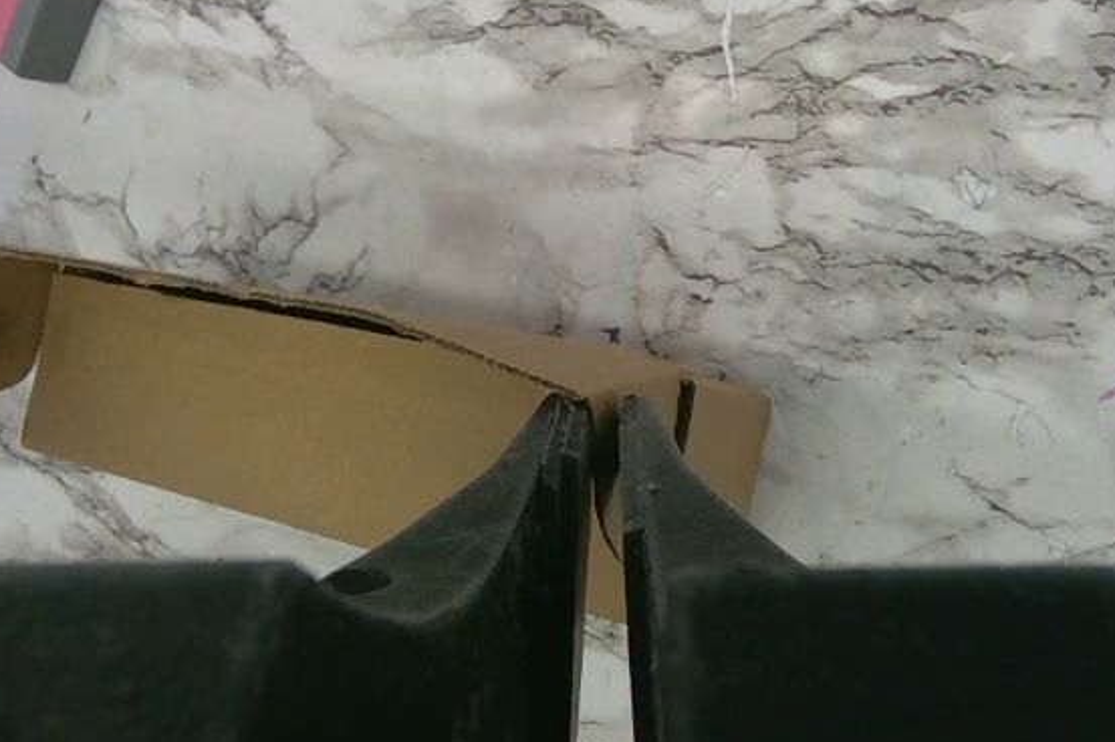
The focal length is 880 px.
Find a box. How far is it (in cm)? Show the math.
Position in the image: (317, 412)
Opposite edges: (282, 520), (319, 301)
Size in the image = sqrt((319 - 282)^2 + (520 - 301)^2) = 222 px
Real size ≈ 5.2 cm
Distance from the camera = focal length * real size / size in the image = 880 * 5.2 / 222 = 20.6 cm
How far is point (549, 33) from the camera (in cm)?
27.7
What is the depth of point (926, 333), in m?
0.246
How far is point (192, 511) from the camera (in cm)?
34.7
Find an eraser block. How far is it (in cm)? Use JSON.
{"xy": [27, 3], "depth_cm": 32.5}
